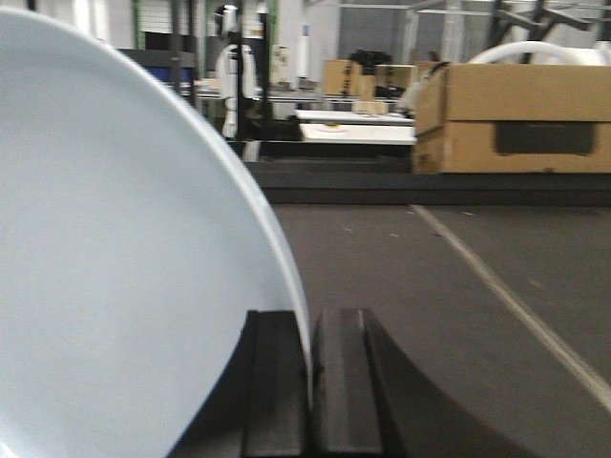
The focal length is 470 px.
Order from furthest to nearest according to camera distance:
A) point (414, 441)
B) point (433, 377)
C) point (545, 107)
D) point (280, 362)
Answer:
point (545, 107)
point (433, 377)
point (280, 362)
point (414, 441)

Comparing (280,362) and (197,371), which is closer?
(280,362)

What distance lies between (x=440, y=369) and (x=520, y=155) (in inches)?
30.18

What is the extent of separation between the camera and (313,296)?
2.468 feet

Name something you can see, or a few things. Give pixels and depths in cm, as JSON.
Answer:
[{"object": "plate", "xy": [115, 266], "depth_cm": 14.8}, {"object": "cardboard box", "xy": [516, 119], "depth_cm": 113.7}]

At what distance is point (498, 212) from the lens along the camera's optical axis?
1178 mm

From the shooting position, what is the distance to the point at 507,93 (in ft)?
3.668

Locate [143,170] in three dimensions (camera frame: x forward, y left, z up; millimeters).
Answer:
(141, 48, 13)

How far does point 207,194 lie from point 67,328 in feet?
0.218

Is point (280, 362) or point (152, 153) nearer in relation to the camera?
point (280, 362)

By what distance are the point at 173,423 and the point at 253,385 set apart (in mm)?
76

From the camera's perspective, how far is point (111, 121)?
5.45 inches

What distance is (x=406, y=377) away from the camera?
0.266 ft

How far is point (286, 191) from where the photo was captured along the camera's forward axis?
1.174 metres

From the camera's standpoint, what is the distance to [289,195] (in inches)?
46.39

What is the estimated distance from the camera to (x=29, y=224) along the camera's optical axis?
0.493 ft

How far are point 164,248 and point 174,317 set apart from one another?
2.1 cm

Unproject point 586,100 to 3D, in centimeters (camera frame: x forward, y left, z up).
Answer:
(113.3, -66.9, 26.9)
